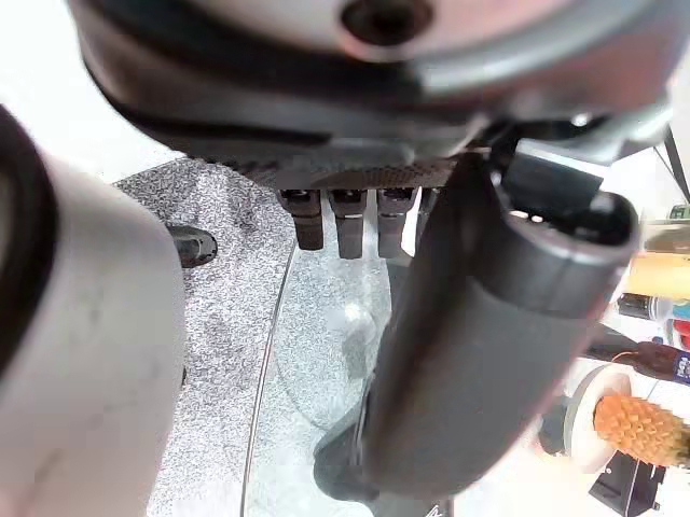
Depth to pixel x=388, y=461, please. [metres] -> 0.098 metres
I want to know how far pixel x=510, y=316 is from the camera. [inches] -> 2.4 inches
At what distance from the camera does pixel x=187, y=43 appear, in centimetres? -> 4.6 centimetres
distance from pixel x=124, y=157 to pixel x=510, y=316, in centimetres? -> 63.8 centimetres
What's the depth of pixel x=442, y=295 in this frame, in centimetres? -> 6.8 centimetres
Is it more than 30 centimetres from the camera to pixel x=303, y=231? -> No
